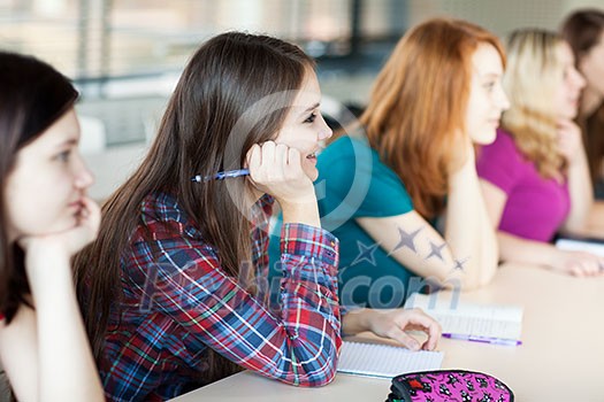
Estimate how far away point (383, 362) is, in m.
2.23
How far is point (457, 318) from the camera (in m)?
2.47
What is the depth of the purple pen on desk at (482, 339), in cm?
235.1
